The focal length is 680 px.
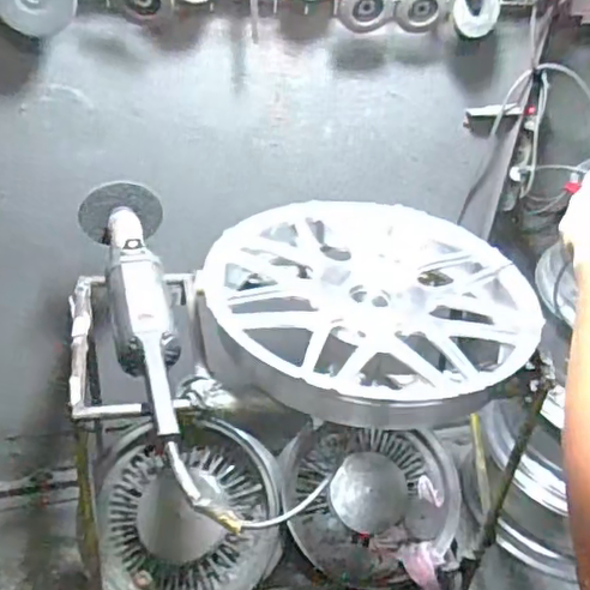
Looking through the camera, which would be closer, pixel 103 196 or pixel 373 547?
pixel 103 196

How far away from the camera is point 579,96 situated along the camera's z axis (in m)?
1.306

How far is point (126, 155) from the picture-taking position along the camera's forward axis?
4.084ft

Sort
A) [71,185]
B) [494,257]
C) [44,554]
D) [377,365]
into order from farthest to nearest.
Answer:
[44,554], [71,185], [494,257], [377,365]

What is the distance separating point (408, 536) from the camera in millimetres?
1259

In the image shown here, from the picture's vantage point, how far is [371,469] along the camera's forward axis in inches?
50.27

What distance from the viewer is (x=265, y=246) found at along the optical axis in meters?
1.096

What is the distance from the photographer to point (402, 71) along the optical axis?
1217 millimetres

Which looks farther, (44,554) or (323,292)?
(44,554)

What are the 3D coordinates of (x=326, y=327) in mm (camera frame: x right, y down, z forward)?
(44, 45, 931)

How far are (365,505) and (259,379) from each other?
1.530ft

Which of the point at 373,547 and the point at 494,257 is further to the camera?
the point at 373,547

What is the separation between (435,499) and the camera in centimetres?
129.7

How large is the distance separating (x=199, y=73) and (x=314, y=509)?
81.4 cm

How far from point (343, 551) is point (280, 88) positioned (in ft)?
2.784

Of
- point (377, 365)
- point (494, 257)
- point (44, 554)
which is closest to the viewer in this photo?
point (377, 365)

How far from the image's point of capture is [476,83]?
1.245 metres

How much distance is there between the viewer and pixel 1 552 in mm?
1391

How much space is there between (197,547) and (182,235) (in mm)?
591

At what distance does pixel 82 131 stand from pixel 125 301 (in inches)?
15.51

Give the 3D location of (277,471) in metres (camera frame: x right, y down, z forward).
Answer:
(-0.031, 0.319, 1.214)

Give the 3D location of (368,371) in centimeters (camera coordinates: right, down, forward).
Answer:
(10.6, 10.9, 96.6)

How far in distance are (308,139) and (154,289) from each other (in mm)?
467
